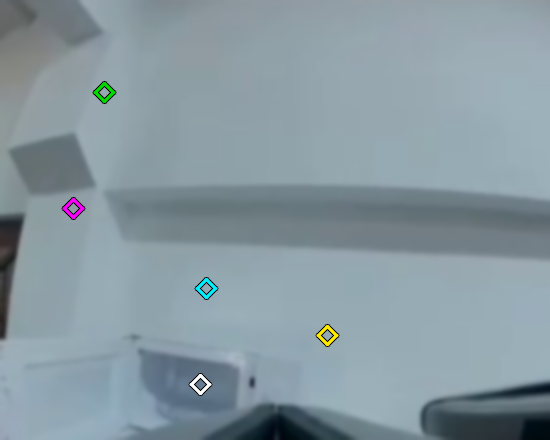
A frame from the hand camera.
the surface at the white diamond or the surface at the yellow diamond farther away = surface at the yellow diamond
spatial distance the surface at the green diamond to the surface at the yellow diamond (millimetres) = 1181
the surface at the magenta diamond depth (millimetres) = 980
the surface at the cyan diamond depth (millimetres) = 987
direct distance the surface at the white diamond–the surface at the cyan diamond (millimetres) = 344
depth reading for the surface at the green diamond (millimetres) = 1008
